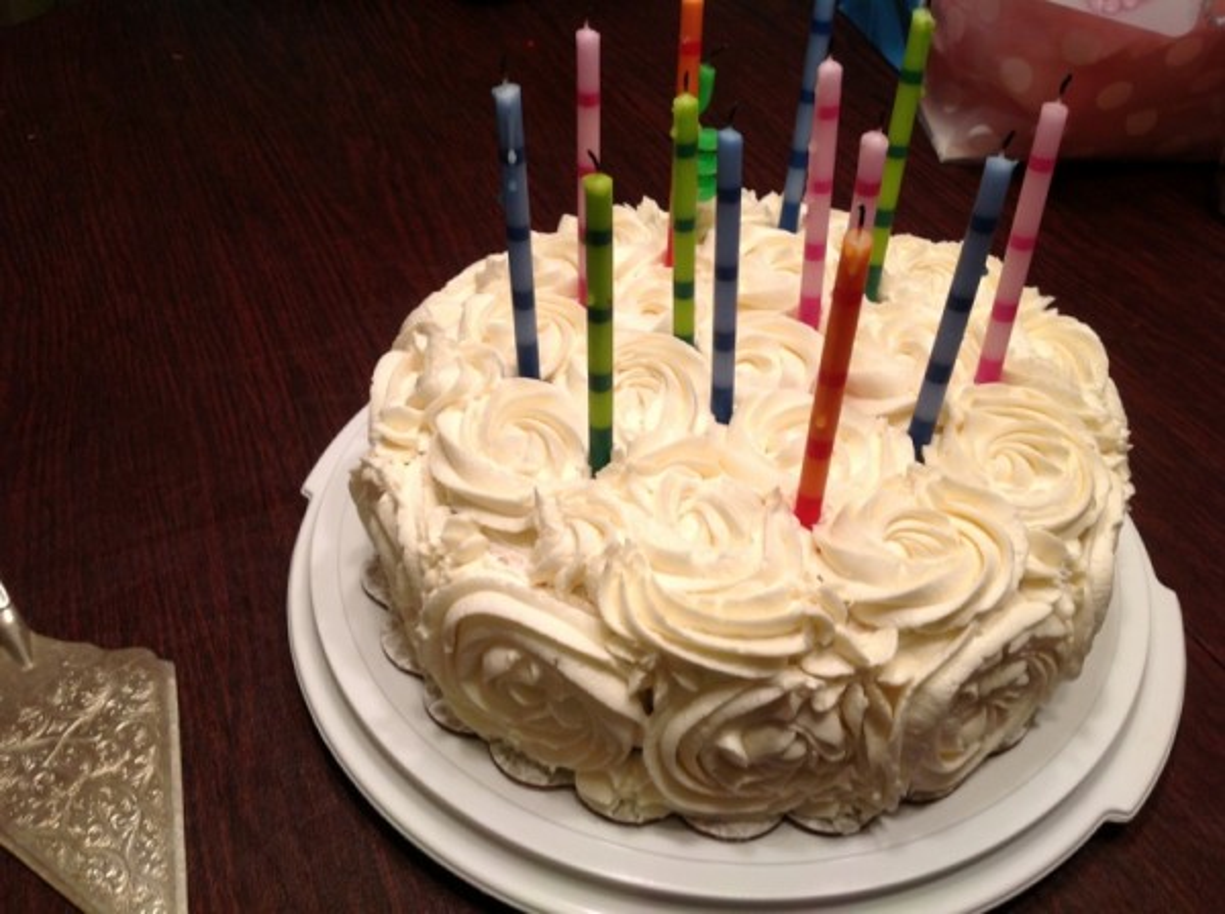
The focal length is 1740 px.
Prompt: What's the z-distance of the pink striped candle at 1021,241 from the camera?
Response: Around 503 mm.

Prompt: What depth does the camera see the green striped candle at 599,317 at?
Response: The green striped candle at 599,317 sits about 484 mm away.

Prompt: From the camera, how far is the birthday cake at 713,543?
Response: 491 mm or so.

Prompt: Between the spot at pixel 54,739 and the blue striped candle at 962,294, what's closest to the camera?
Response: It looks like the blue striped candle at 962,294 is nearer.

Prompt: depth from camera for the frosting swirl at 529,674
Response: Approximately 486 mm.

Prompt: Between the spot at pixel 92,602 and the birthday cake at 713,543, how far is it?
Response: I'd say 249 mm.

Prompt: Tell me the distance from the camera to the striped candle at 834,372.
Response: About 469 mm from the camera.

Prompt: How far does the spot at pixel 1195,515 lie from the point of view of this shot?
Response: Maybe 655 mm.

